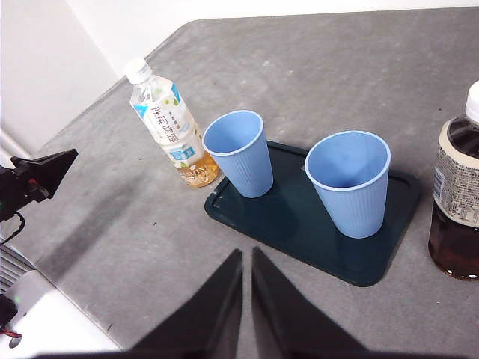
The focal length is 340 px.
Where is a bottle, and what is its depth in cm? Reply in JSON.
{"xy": [157, 101], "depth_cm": 42.3}
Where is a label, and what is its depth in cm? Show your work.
Location: (167, 117)
Endpoints: (156, 100), (178, 140)
Size in pixels = sqrt((178 - 156)^2 + (140 - 100)^2) = 46 px
Physical size ≈ 6.2 cm
Depth = focal length * physical size / size in pixels = 340 * 6.2 / 46 = 45.8 cm
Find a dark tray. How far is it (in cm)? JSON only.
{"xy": [288, 218], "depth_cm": 44.5}
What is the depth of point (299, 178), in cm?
48.5
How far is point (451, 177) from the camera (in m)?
0.248
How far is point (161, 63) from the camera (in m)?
0.897
